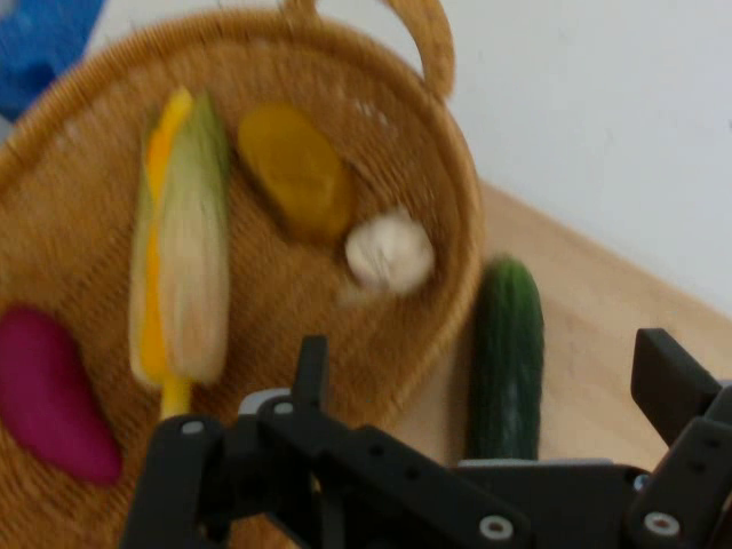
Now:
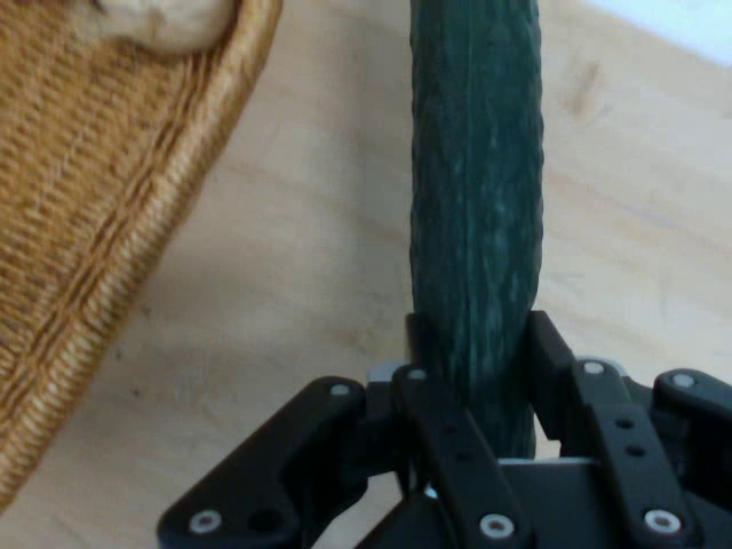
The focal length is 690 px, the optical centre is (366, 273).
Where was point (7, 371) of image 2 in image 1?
hidden
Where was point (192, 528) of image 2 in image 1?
on the gripper
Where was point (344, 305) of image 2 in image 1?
hidden
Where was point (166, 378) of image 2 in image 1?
hidden
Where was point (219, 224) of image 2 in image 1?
hidden
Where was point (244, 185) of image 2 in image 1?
hidden
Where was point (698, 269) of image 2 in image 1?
out of view
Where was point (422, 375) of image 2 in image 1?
on the gripper
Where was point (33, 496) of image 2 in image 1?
out of view
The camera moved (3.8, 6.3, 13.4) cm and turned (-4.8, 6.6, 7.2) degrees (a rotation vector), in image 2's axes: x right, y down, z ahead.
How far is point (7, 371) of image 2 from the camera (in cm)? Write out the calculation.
In image 1: hidden, so can't triangulate
Depth by eye ≈ 25.7 cm
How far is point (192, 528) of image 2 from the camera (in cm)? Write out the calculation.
In image 1: it moves with the camera, so can't triangulate
Depth by eye ≈ 10.1 cm
